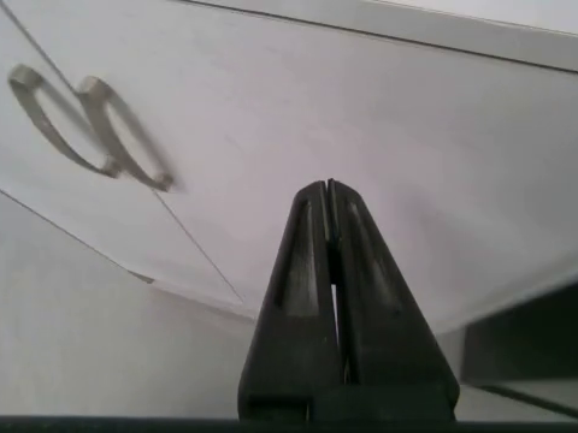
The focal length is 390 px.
measured depth of the spot at (x=6, y=409) (m): 0.851
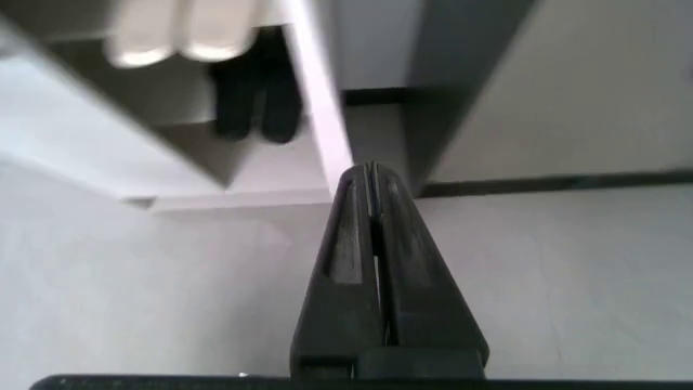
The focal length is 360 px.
measured depth of the spot at (x=353, y=120) (m): 1.057
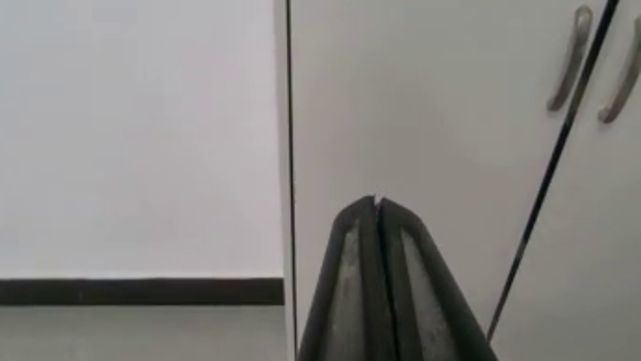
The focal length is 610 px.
measured depth of the cabinet near (x=441, y=108) (m): 0.526
